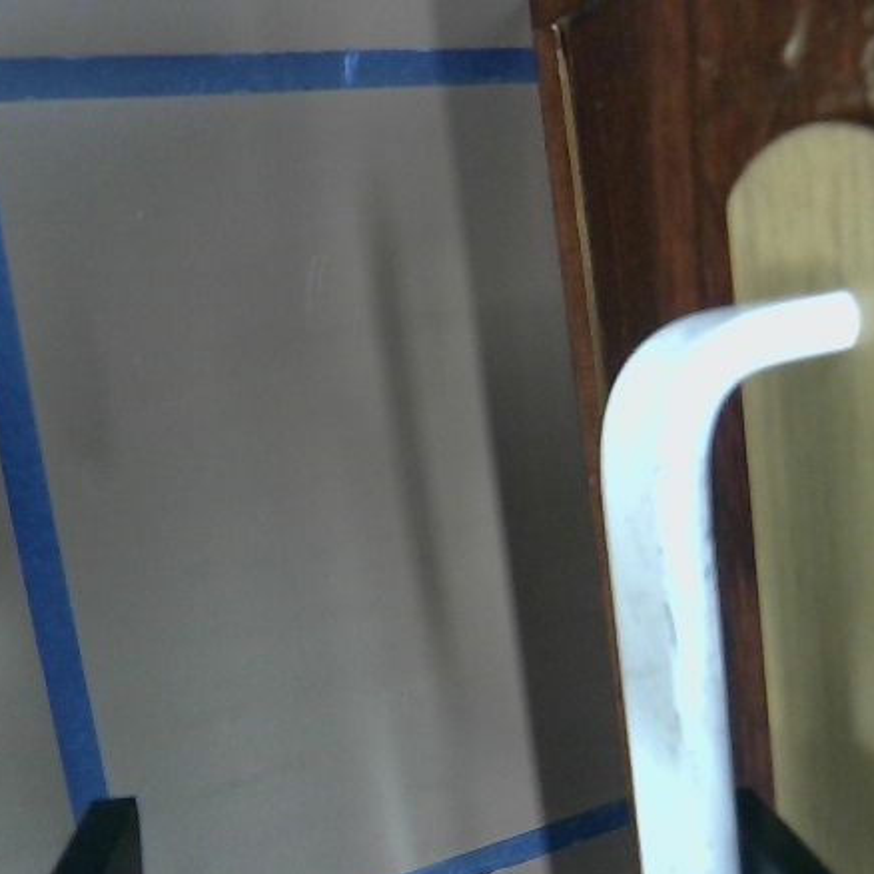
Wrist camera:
Is the brass-coloured plate at (827, 210) located on the left relative to the gripper in this image? Format: JSON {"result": false}
Give the depth of the brass-coloured plate at (827, 210) relative to the camera. (in inches) Format: JSON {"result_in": 5.7}
